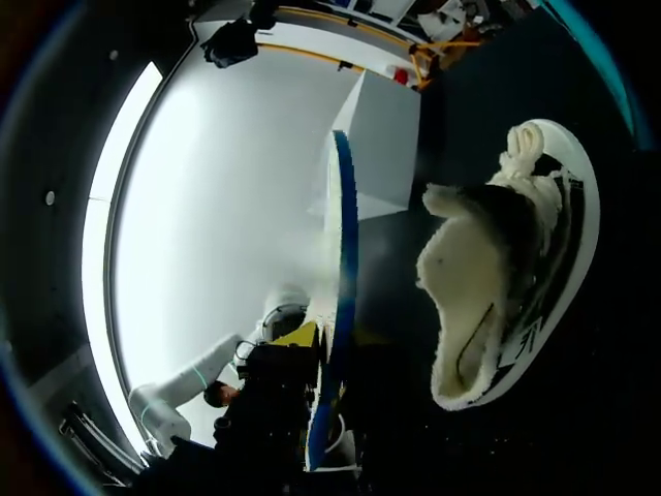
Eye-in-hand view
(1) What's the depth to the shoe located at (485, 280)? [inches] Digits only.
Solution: 5.6
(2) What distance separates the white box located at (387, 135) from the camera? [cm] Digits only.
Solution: 36.0
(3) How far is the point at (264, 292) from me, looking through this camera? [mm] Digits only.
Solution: 1543
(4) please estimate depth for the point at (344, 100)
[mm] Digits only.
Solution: 1572
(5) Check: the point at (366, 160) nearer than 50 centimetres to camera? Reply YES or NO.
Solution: YES.
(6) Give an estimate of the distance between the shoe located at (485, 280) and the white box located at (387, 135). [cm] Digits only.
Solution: 31.9
